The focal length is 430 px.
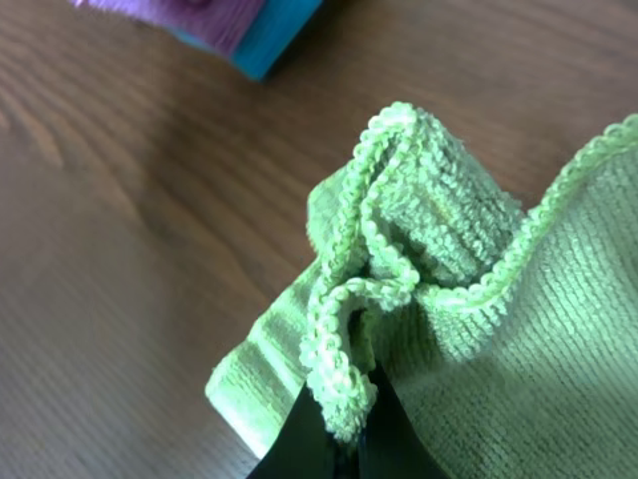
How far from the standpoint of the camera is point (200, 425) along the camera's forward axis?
0.183 metres

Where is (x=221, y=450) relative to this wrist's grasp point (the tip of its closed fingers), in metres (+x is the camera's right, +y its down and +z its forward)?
(-0.044, 0.052, 0.083)

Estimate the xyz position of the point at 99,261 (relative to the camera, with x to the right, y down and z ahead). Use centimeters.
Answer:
(-11.3, 1.1, 22.7)

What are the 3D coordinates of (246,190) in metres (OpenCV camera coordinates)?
(-0.036, -0.025, 0.221)

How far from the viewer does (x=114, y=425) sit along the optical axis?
0.193m

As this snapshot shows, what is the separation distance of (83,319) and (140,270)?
3.6 cm

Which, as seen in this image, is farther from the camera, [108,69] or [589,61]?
[108,69]

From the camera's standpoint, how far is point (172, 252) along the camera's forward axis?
0.218m

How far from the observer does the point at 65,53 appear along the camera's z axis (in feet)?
0.970

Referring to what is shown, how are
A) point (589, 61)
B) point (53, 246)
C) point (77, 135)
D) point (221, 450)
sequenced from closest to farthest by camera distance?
1. point (221, 450)
2. point (589, 61)
3. point (53, 246)
4. point (77, 135)

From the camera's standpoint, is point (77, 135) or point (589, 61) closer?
point (589, 61)

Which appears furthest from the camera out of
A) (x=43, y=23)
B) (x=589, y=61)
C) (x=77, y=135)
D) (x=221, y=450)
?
(x=43, y=23)

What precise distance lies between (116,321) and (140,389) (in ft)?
0.119

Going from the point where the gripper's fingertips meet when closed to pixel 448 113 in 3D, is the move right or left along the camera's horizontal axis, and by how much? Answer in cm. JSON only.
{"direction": "right", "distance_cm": 6.0}

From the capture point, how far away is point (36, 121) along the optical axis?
277mm

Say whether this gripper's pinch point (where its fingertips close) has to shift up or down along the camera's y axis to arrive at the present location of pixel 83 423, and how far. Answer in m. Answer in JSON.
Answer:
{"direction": "down", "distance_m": 0.048}

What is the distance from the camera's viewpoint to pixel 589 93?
19.5 centimetres

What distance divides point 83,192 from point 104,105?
6.0 cm

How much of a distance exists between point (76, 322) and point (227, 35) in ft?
0.521

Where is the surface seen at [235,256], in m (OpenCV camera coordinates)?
(-0.039, 0.008, 0.209)

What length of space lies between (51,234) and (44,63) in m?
0.136

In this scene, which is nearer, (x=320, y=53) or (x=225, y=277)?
(x=225, y=277)

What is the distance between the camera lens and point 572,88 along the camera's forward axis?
198 millimetres

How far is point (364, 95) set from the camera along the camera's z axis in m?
0.225

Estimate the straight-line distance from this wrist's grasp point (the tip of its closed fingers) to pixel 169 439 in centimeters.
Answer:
12.3

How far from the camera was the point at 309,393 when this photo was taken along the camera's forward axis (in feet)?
0.263

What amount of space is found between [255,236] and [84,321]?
9.4 cm
